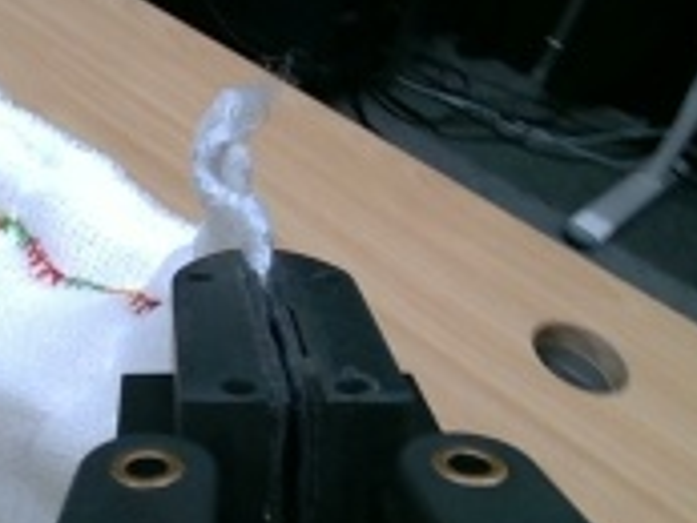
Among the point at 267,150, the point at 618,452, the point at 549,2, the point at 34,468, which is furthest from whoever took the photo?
the point at 549,2

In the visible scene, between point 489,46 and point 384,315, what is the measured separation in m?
1.991

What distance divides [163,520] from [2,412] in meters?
0.069

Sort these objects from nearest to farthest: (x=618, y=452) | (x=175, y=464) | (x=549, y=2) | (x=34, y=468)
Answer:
(x=175, y=464) → (x=34, y=468) → (x=618, y=452) → (x=549, y=2)

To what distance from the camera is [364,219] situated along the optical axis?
0.507 m

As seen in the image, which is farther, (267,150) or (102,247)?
(267,150)

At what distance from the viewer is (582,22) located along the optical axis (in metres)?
2.165

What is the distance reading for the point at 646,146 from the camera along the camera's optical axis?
2.162 metres

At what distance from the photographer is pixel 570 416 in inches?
17.07

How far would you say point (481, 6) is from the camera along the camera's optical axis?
227.9 cm

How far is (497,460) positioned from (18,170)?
0.319ft

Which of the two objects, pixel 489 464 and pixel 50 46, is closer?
pixel 489 464

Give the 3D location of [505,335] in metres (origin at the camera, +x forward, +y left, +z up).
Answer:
(0.466, -0.077, -0.038)

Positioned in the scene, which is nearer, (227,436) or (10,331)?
(227,436)

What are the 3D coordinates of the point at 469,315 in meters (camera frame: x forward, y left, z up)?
(0.468, -0.059, -0.028)

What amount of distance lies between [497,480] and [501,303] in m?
0.419

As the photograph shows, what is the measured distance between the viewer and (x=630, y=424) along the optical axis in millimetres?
444

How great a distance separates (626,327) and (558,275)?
46 millimetres

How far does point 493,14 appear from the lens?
2.280 metres

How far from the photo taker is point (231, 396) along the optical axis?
0.076m

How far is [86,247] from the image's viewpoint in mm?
131

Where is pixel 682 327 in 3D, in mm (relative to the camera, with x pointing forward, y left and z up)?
(518, -178, -36)
